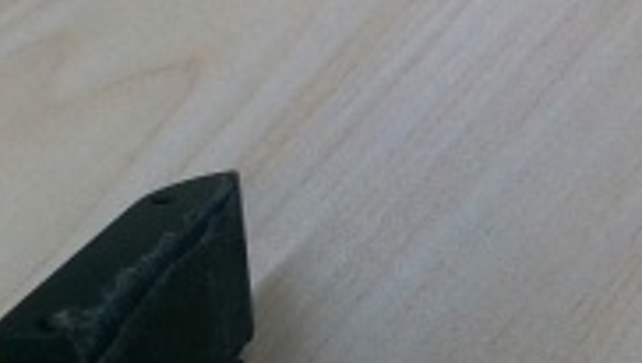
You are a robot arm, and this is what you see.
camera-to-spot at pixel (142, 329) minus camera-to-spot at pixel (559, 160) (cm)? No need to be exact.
-4 cm
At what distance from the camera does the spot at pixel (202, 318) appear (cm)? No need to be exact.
8 cm
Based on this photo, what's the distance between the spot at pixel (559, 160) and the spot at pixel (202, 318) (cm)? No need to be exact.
6 cm
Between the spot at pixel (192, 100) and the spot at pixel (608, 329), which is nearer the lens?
the spot at pixel (608, 329)
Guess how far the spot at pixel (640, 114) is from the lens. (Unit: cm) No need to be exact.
11 cm
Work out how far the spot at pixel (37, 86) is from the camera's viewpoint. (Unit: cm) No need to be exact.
14 cm
